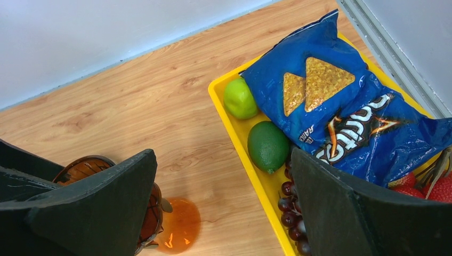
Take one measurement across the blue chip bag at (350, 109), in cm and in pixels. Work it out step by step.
Real size ~ 23.7 cm
Endpoints: (279, 42), (413, 169)
Apparent size = sqrt((413 - 279)**2 + (169 - 42)**2) = 185 px
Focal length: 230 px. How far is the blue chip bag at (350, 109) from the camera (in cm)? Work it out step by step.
Depth = focal length * real size / apparent size = 230 * 23.7 / 185 = 29.5 cm
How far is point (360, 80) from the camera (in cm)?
28.9
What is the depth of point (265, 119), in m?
0.42
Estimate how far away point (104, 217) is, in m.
0.09
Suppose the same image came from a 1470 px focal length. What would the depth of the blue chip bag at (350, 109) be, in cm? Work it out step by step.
Depth = focal length * real size / apparent size = 1470 * 23.7 / 185 = 188.3 cm
